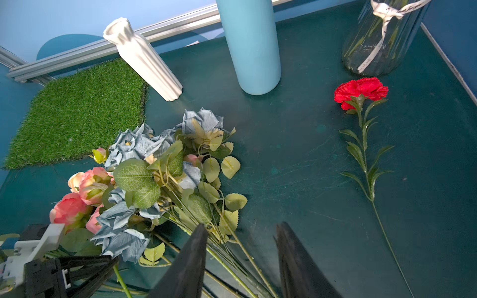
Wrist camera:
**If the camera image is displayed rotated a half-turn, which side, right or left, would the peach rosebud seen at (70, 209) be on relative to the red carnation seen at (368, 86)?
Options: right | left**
right

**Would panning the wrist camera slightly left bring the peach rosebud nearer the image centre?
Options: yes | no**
yes

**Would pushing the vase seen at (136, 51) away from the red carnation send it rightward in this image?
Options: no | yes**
no

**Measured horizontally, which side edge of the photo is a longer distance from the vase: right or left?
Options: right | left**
right

